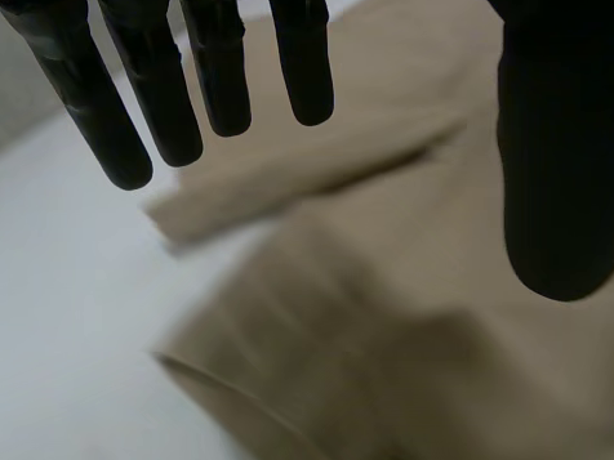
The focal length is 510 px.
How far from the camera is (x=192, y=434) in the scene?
0.927 feet

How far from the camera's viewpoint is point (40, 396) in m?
0.338

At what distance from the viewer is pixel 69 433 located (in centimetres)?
31.0

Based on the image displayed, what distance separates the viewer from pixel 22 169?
0.619 meters

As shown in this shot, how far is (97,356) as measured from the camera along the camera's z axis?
34.8 centimetres

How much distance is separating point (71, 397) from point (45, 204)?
26.6 centimetres

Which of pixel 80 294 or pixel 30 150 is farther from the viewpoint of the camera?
pixel 30 150

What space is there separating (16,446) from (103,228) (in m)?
0.200

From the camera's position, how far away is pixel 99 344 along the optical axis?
35.6 centimetres

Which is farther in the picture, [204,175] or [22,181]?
[22,181]

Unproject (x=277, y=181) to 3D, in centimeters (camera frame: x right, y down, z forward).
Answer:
(-2.3, -3.9, 40.7)

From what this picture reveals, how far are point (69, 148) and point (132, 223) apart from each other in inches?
9.26

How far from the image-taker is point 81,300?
1.296ft

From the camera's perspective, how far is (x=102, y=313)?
37.8cm

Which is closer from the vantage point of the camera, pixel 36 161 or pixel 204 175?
pixel 204 175

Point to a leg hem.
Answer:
(263, 410)

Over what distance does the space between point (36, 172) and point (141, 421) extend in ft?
1.365

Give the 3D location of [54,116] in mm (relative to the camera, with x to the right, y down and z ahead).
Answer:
(-345, -155, 694)
